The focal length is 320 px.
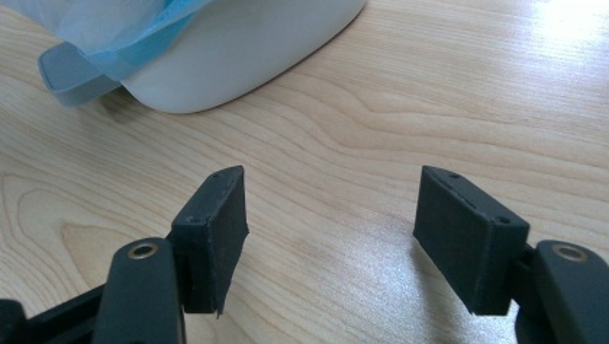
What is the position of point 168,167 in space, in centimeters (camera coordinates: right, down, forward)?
(-6.8, -0.2, 15.8)

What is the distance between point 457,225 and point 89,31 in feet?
0.49

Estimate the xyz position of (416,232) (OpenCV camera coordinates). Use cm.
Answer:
(4.0, 2.2, 11.2)

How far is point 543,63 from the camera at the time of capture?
148mm

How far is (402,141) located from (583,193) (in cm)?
6.6

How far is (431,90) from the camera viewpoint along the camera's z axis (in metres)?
0.15

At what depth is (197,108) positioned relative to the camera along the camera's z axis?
0.564 feet

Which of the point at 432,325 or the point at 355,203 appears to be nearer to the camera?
the point at 432,325

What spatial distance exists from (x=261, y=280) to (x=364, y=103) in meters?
0.10

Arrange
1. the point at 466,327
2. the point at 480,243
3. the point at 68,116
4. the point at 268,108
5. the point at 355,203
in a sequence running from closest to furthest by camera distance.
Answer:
1. the point at 480,243
2. the point at 466,327
3. the point at 355,203
4. the point at 268,108
5. the point at 68,116

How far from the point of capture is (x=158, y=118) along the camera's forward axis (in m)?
0.18

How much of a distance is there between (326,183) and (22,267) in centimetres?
14.1

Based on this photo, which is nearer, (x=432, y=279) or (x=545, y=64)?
(x=432, y=279)

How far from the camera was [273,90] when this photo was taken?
0.18 metres

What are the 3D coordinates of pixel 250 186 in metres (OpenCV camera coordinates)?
(-0.024, 0.006, 0.141)

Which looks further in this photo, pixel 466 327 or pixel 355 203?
pixel 355 203

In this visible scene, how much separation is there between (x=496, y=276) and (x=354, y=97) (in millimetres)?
112

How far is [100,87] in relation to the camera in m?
0.17

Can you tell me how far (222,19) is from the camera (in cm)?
13.9

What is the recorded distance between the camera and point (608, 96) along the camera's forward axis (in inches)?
5.15

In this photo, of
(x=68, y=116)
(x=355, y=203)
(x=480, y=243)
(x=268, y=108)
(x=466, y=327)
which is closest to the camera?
(x=480, y=243)

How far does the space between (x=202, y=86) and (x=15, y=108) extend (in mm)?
165

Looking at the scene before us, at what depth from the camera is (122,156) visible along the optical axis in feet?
0.56
